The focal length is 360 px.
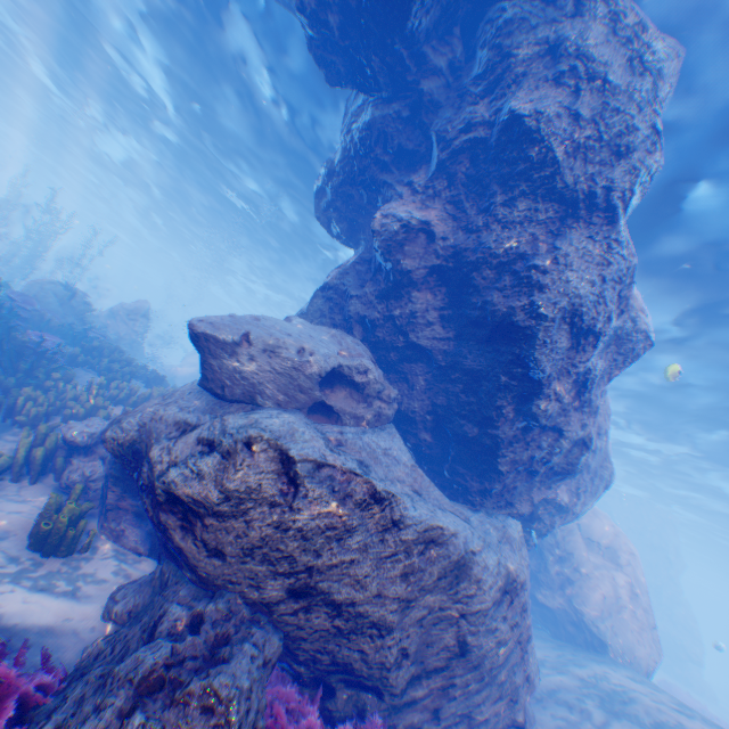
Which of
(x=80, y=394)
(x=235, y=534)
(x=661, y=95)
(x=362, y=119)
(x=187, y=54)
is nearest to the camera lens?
(x=235, y=534)

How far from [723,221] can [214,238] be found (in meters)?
32.0

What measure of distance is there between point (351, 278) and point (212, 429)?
5097mm

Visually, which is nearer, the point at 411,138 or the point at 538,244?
the point at 538,244

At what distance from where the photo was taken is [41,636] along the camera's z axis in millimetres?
4051

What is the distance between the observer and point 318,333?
24.9 ft

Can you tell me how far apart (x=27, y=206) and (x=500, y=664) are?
70.8 m

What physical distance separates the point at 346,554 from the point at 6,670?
121 inches

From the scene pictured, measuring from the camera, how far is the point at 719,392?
15.3 metres

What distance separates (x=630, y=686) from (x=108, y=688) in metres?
12.2

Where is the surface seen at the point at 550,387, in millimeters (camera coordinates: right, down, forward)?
(3307, 415, 6473)

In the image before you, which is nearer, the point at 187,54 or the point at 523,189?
the point at 523,189

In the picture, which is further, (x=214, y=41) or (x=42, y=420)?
(x=214, y=41)

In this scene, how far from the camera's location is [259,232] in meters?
25.1

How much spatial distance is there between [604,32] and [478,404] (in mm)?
6572

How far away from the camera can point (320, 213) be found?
960 cm

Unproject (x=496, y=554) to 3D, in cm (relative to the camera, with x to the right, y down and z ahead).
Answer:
(215, 310, 596)

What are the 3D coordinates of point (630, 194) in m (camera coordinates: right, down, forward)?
(4.56, -2.92, 6.25)

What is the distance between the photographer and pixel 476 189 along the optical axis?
23.0 feet

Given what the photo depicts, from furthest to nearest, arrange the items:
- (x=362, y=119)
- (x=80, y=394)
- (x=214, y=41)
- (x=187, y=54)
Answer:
(x=187, y=54) > (x=214, y=41) > (x=80, y=394) > (x=362, y=119)

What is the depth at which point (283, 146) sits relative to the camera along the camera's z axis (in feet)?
50.3

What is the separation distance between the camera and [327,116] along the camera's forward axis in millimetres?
12617

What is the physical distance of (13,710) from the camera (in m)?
2.89
